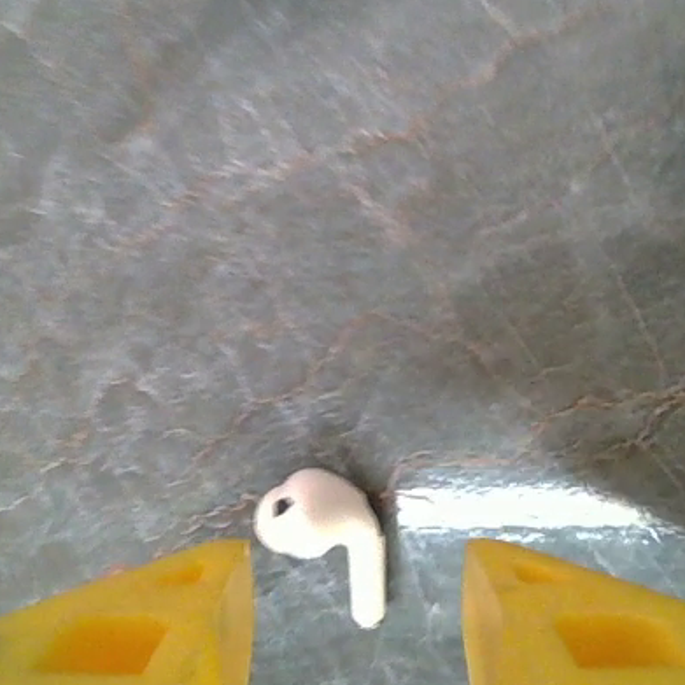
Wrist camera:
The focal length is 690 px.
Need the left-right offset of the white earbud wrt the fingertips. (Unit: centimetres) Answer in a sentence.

With respect to the gripper tips, the lateral displacement of the white earbud is 0.7 cm left.

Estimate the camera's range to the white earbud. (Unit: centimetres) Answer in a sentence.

Measured from the camera, the white earbud is 11.6 cm away.

